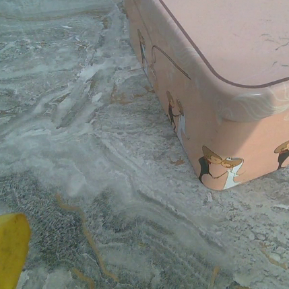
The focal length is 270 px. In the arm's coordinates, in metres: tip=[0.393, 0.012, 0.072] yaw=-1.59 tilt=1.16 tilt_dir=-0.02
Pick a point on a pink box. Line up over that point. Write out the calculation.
Pink box: pixel (261, 67)
Where the gripper would land: (156, 262)
Offset right in the image ≈ 0.038 m
Offset up in the image ≈ 0.046 m
Image right, in the arm's axes = (cos(yaw), sin(yaw)) = (cos(-1.59), sin(-1.59)) = (-0.019, -1.000)
Image up, in the arm's axes = (-sin(yaw), cos(yaw)) = (1.000, -0.019)
Move = offset right * image right + offset up * image up = 0.038 * (-0.019, -1.000) + 0.046 * (1.000, -0.019) = (0.045, -0.039) m
Goal = tip + move = (0.393, 0.012) + (0.045, -0.039) = (0.438, -0.027) m
Distance to move = sqrt(0.045^2 + (-0.039)^2) = 0.060 m
Lined up already (within 0.02 m)? 0.060 >= 0.02, so no
